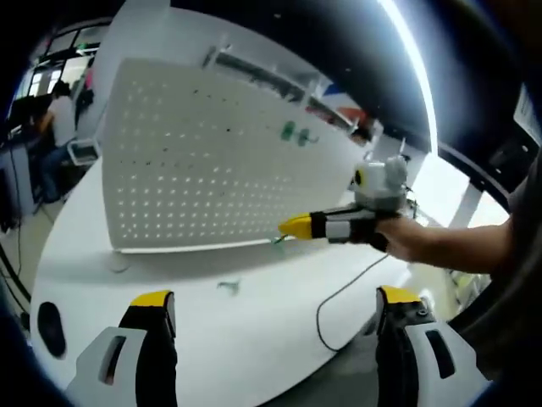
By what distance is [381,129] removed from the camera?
427.9 centimetres

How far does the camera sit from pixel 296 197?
1.638 ft

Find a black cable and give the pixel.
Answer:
[318,312]

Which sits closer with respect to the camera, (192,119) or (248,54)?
(192,119)

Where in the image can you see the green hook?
(277,241)

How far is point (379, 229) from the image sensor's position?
0.21 metres

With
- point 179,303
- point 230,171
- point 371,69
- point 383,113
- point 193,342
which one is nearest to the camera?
point 193,342

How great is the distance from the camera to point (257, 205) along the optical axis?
43.5cm

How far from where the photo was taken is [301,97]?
2608 mm

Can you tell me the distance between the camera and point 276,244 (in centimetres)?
54.5

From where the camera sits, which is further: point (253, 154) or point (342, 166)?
point (342, 166)

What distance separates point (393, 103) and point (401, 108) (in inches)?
8.65

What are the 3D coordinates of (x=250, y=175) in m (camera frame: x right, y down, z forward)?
(-0.049, -0.068, 0.374)

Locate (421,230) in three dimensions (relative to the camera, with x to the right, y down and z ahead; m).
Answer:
(0.206, 0.032, 0.186)

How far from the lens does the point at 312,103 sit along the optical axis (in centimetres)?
285.0

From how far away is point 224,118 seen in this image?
10.82 inches

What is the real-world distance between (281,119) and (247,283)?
35.8cm

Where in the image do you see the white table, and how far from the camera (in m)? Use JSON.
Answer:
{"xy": [254, 339], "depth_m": 0.257}

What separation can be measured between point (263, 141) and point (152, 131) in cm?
21.3

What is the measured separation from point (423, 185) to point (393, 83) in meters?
2.98
